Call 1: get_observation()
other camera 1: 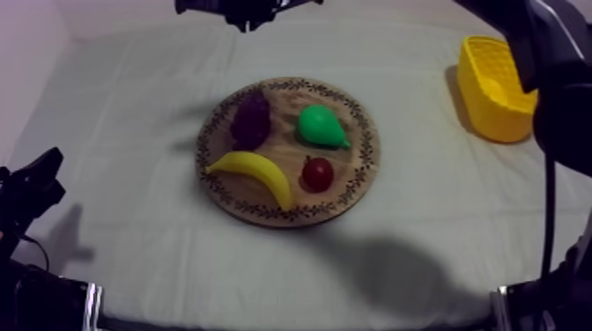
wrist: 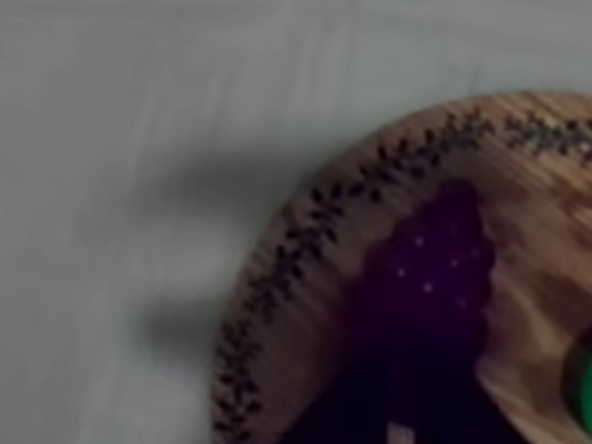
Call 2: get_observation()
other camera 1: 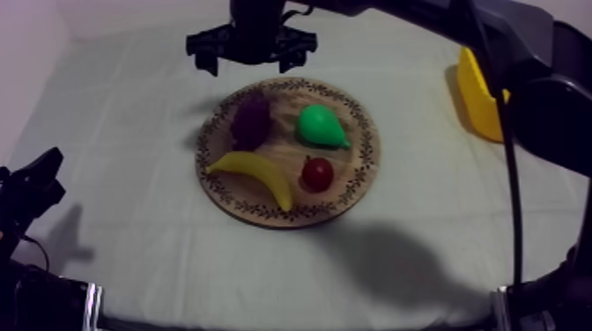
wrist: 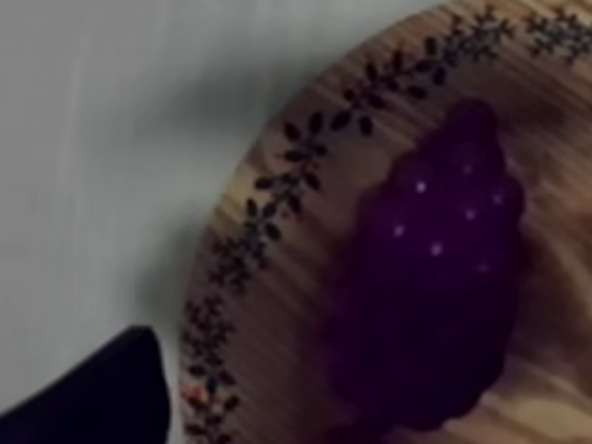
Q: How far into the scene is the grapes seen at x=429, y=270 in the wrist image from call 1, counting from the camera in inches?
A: about 12.3 inches
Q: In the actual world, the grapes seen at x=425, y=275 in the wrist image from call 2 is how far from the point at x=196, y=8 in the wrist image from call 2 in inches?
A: about 6.1 inches
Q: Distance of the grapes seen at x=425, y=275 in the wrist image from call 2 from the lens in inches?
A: about 9.2 inches
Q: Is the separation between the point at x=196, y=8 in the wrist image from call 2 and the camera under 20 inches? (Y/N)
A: Y
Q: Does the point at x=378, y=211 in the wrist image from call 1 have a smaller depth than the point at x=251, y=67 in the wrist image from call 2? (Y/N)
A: N
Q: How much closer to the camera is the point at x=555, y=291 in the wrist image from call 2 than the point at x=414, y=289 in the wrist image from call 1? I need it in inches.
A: 2.0 inches
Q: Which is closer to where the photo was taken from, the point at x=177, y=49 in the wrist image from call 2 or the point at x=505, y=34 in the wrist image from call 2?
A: the point at x=505, y=34 in the wrist image from call 2
